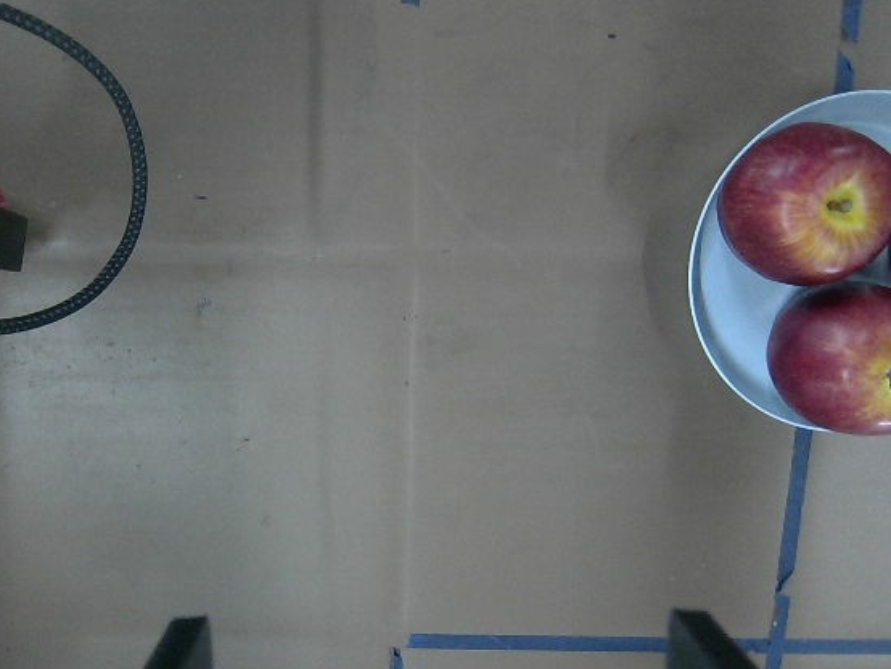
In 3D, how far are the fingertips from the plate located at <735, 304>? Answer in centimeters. 31.9 centimeters from the fingertips.
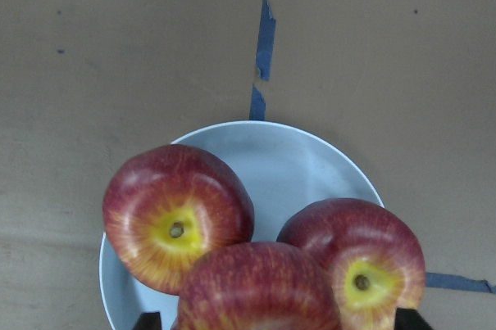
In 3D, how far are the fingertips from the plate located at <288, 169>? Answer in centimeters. 10.3 centimeters from the fingertips.
